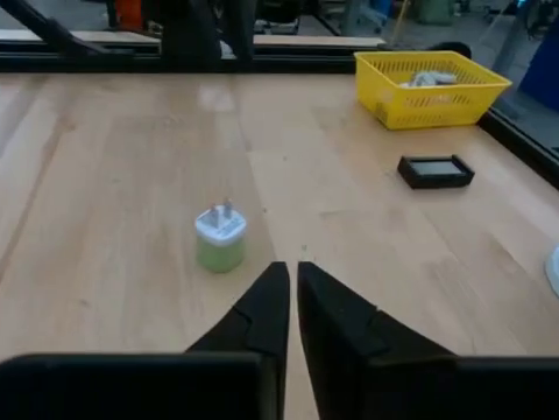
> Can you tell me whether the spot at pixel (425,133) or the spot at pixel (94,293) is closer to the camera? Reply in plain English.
Of the spot at pixel (425,133) and the spot at pixel (94,293), the camera is closer to the spot at pixel (94,293).
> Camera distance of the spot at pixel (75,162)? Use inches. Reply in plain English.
The spot at pixel (75,162) sits 14 inches from the camera.
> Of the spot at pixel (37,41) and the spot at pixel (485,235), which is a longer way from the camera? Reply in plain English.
Comparing how far the spot at pixel (37,41) and the spot at pixel (485,235) are from the camera, the farther is the spot at pixel (37,41).
